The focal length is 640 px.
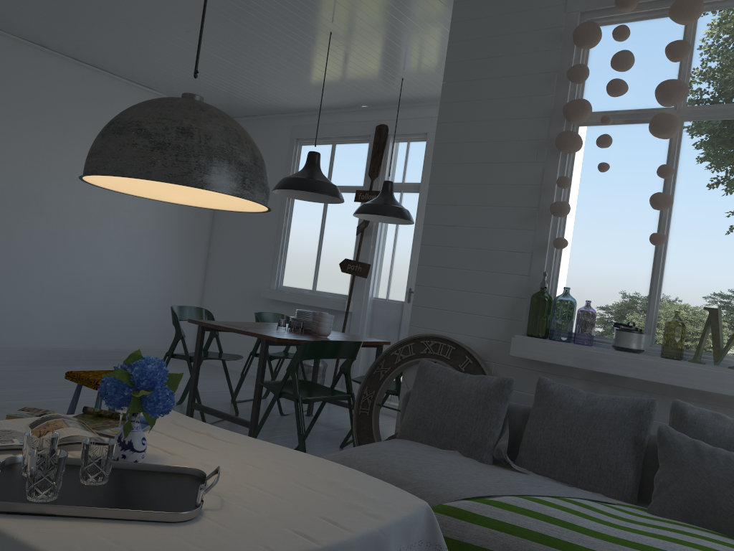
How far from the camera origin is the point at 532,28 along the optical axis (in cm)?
424

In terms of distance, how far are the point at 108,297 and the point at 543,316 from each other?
5.54 meters

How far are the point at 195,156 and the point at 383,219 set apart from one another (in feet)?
17.0

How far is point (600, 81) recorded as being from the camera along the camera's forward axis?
400 cm

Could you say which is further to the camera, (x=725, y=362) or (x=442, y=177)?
(x=442, y=177)

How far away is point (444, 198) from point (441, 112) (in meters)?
0.63

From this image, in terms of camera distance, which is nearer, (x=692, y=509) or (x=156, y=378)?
(x=156, y=378)

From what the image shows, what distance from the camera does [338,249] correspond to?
819cm

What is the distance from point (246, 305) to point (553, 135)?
5.88 meters

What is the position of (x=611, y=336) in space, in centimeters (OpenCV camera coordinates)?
(147, 30, 383)

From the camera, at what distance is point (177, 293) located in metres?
9.26

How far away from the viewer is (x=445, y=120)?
4.57 m

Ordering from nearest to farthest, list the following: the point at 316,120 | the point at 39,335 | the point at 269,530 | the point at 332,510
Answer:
the point at 269,530 → the point at 332,510 → the point at 39,335 → the point at 316,120

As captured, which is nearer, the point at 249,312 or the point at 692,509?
the point at 692,509

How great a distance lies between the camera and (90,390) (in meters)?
6.40

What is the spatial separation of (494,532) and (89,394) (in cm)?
485

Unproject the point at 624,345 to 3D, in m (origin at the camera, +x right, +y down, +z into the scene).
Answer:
(1.45, 0.33, 3.58)

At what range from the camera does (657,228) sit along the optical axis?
3724 millimetres

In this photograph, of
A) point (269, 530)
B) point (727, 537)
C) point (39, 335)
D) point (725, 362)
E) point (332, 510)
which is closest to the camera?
point (269, 530)

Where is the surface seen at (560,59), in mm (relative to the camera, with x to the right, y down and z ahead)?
(1247, -1460, 4088)

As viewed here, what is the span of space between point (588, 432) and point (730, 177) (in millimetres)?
1635

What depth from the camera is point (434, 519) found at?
2070 millimetres

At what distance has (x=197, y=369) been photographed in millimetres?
5367
